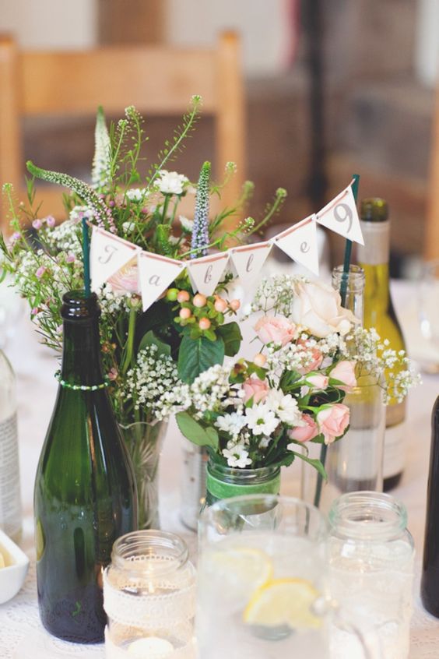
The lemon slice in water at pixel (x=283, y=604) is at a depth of 102 cm.
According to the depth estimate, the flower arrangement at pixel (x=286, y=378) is 117 cm from the camera.
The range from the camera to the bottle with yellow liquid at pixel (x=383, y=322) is 157 cm.
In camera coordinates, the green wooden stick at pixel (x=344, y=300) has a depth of 126 cm.
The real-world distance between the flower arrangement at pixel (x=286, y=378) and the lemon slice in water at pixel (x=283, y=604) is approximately 22 cm.
